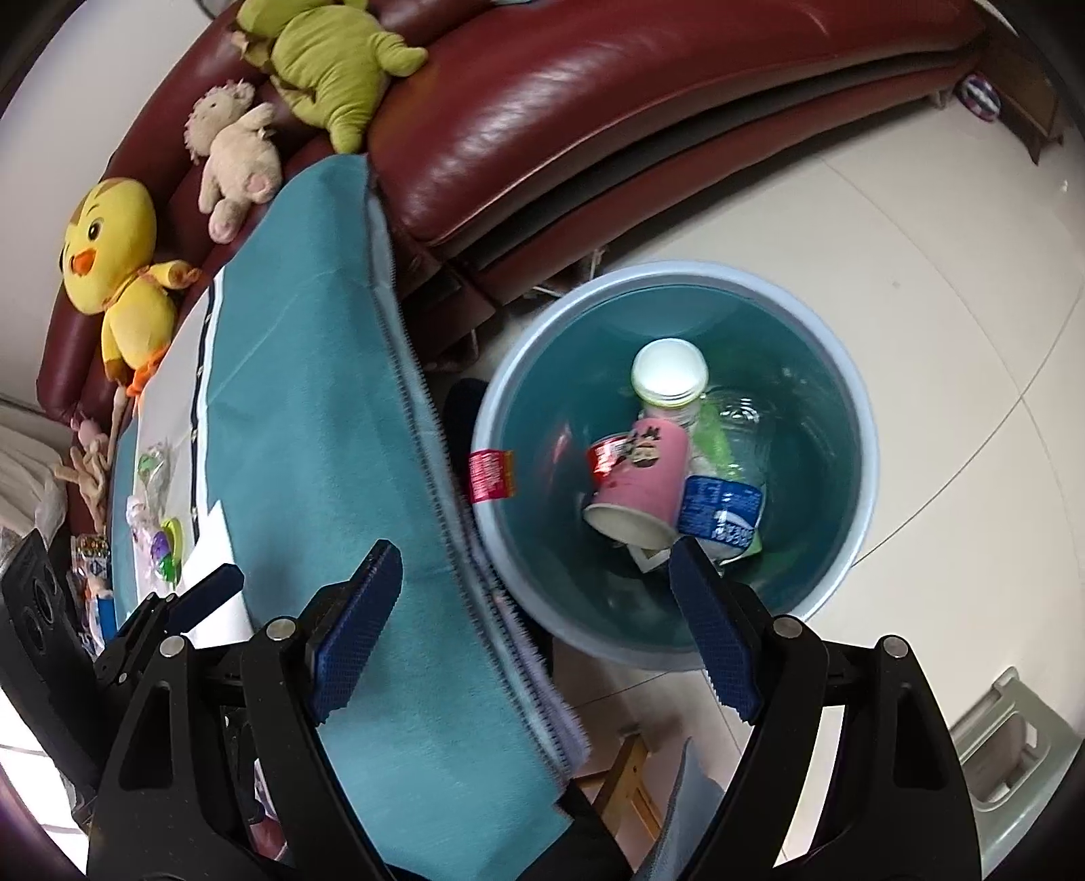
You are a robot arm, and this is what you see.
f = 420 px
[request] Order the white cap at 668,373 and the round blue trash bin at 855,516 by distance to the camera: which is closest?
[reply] The round blue trash bin
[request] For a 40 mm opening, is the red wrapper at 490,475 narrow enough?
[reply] Yes
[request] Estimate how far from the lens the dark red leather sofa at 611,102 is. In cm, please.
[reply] Approx. 37 cm
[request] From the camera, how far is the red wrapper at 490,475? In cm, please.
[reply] Approx. 25 cm
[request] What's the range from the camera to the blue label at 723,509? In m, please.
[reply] Approx. 0.27 m
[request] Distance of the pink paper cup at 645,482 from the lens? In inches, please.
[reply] Approx. 11 in
